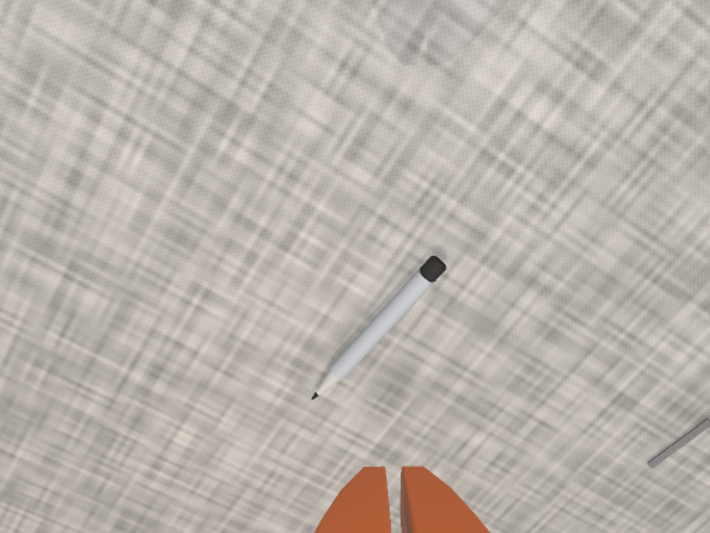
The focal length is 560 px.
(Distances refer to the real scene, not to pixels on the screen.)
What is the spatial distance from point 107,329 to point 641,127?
0.296 m

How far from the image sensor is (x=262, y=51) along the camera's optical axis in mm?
255

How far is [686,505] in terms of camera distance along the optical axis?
362 mm

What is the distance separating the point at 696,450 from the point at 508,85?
0.840 feet

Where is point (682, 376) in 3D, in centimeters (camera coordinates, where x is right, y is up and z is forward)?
(18.9, -6.3, 32.3)

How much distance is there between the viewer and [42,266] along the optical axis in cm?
29.8

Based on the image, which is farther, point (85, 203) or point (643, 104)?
point (85, 203)

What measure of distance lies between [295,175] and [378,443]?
0.172m

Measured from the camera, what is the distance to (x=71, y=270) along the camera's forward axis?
0.980ft

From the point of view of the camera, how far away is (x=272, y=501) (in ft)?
1.187

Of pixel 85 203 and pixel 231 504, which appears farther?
pixel 231 504

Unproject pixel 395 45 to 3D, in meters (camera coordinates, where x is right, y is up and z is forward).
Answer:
(0.019, 0.100, 0.253)

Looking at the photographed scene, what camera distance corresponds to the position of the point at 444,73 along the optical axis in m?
0.258

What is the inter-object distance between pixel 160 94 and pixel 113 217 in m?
0.068

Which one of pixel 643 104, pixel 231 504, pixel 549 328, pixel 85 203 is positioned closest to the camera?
pixel 643 104

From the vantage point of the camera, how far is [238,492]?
1.179 feet

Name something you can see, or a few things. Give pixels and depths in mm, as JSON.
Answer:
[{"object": "pen", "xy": [383, 322], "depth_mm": 298}]

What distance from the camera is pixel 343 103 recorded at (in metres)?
0.263
